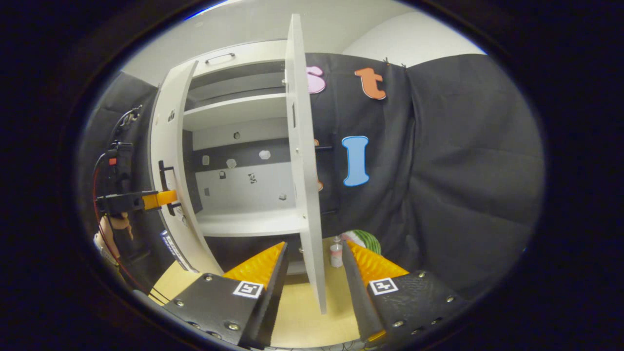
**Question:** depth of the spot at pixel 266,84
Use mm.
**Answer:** 540

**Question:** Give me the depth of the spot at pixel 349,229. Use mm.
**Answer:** 892

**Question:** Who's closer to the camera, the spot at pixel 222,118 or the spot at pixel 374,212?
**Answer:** spot at pixel 222,118

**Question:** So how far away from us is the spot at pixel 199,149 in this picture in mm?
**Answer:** 555

